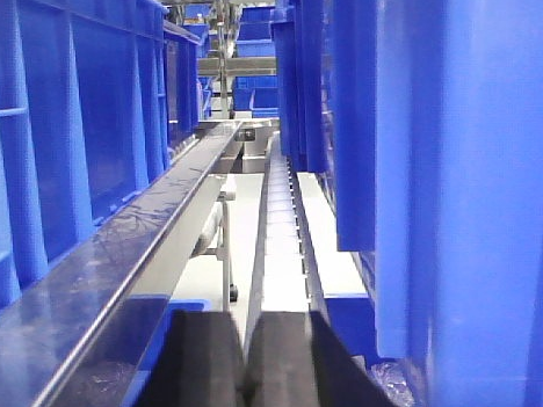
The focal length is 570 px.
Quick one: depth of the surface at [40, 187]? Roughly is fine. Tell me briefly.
The surface at [40, 187] sits 0.28 m from the camera.
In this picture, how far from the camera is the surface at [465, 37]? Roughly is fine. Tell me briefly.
From the lens, the surface at [465, 37] is about 0.15 m away.
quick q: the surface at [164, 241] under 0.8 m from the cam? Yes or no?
Yes
